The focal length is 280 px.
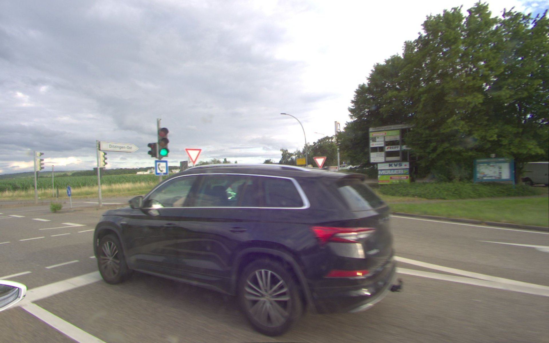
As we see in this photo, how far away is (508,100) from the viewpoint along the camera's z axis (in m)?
16.8

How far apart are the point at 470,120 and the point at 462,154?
250 cm

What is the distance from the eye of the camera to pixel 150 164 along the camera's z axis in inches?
441

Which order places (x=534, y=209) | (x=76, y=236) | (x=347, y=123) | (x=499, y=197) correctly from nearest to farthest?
(x=76, y=236)
(x=534, y=209)
(x=499, y=197)
(x=347, y=123)

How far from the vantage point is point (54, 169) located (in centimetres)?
2753

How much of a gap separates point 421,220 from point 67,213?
1622 centimetres

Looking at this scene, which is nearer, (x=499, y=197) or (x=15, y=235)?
(x=15, y=235)

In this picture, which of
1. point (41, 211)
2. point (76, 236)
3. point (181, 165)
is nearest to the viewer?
point (76, 236)

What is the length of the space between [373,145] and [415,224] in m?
17.0

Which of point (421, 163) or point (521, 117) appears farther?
point (421, 163)

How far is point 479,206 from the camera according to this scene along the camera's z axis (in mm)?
12608

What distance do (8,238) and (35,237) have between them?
59 centimetres

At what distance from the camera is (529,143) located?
16287 mm

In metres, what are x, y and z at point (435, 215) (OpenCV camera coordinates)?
(5.91, 1.38, 10.35)

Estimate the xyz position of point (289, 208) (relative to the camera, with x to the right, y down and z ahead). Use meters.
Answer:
(0.14, 0.30, 2.69)

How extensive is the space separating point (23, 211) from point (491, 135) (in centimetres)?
2726

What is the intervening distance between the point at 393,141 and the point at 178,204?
82.9 ft

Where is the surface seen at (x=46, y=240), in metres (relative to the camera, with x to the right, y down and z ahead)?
(-6.02, 1.62, 7.41)

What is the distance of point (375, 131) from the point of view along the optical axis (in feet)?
81.2

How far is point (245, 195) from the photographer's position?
2.95 meters

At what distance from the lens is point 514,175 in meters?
18.0

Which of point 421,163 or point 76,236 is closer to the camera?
point 76,236

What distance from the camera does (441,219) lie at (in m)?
9.72
